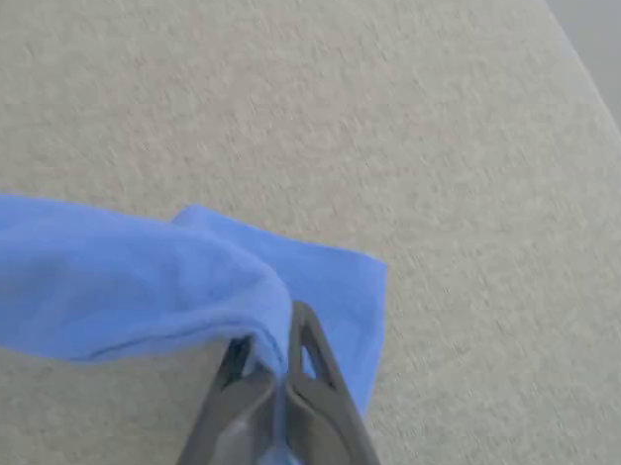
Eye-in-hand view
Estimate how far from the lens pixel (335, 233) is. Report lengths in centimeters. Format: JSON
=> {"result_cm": 20.6}
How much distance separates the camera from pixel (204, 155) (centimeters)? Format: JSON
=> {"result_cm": 20.8}
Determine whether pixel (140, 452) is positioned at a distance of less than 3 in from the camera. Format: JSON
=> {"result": false}
